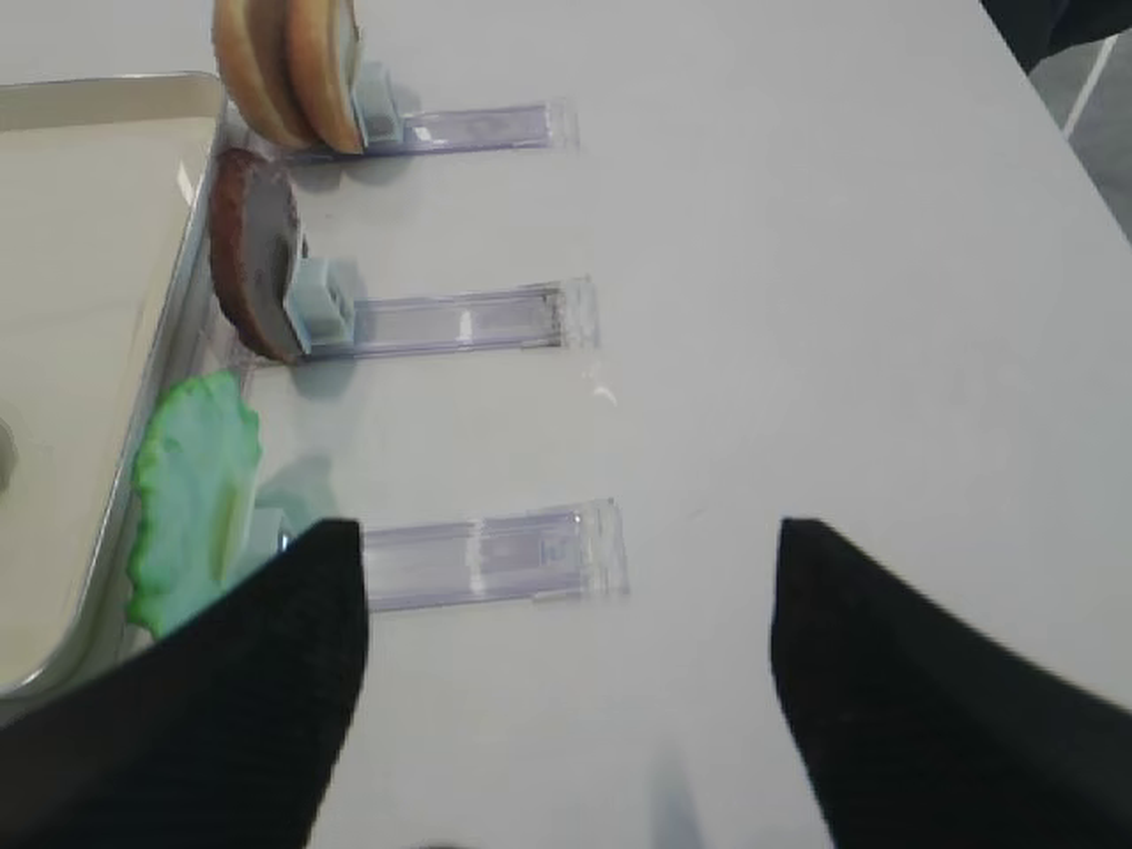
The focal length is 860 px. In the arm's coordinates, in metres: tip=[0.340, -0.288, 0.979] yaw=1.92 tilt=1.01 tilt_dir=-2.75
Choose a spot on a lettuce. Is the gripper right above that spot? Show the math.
Lettuce: at (186, 504)
Going straight down, the gripper lands at: (606, 836)
Error right in the image ≈ -0.127 m
Error up in the image ≈ 0.081 m
Image right, in the arm's axes = (cos(yaw), sin(yaw)) = (cos(1.92), sin(1.92)) = (-0.342, 0.940)
Image up, in the arm's axes = (-sin(yaw), cos(yaw)) = (-0.940, -0.342)
Move = error right × image right + error up × image up = -0.127 × (-0.342, 0.940) + 0.081 × (-0.940, -0.342) = (-0.033, -0.147) m
New position = tip + move = (0.340, -0.288) + (-0.033, -0.147) = (0.307, -0.435) m
Length of the move = √((-0.033)² + (-0.147)²) = 0.151 m
Lined up (within 0.02 m)? 0.151 ≥ 0.02, so no
